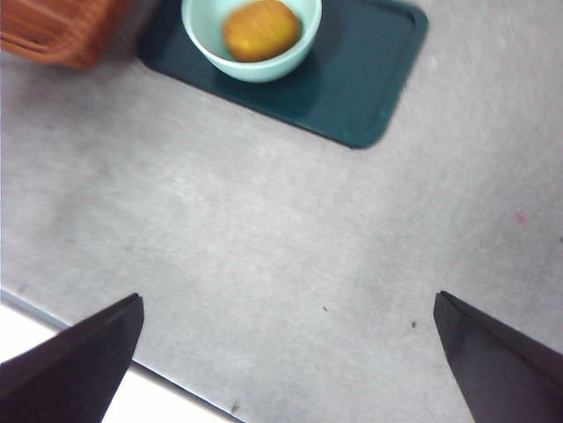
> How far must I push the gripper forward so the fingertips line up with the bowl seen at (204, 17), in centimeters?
30.0cm.
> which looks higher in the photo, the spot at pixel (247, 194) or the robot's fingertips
In the photo, the spot at pixel (247, 194) appears higher than the robot's fingertips.
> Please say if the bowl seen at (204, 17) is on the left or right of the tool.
Should be left.
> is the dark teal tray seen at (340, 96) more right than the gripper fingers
yes
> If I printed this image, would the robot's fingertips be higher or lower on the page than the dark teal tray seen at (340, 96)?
The robot's fingertips are lower in the image.
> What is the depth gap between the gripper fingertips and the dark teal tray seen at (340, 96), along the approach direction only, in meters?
0.297m more.
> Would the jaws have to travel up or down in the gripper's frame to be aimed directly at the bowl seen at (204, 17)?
Shift up.
